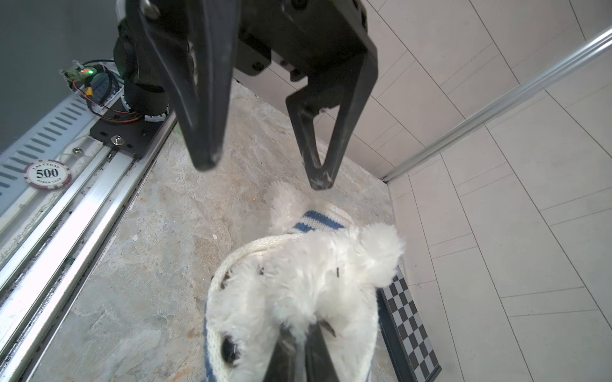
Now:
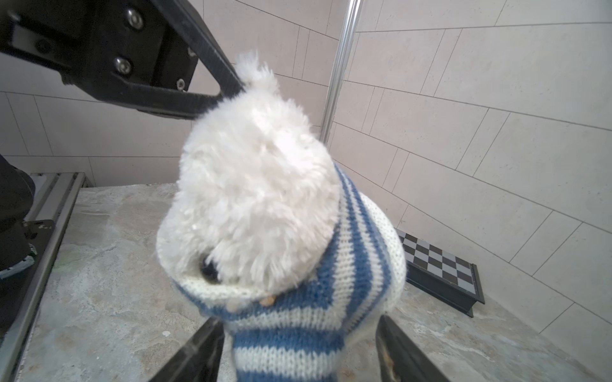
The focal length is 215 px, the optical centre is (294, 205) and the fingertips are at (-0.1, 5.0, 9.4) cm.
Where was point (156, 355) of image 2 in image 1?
[203, 247]
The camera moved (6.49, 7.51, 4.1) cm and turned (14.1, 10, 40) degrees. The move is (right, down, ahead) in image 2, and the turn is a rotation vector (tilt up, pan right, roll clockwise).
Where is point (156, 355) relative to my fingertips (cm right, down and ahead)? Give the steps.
In image 1: (203, 247)
Lens distortion: small
Corrected for the turn = (203, 247) rotated by (-14.1, -10, -40) degrees = (224, 384)
Parallax in x = 224 - 156 = 68 px
Pixels from centre = 224 - 294 = -70 px
Depth = (focal length * move right - pixels from centre * move ahead) / parallax = (215 * 6.49 - (-70) * 4.1) / 68 = (1395.35 - (-287)) / 68 = 1682.35 / 68 = 24.7 cm
Right of the camera ~ -15.9 cm
Down from the camera ~ 16.1 cm
Offset = (right, down, depth) - fingertips = (-15.9, 16.1, 24.7) - (-0.1, 5.0, 9.4) = (-15.8, 11.1, 15.3) cm
Would closing now pinch that exact spot? no
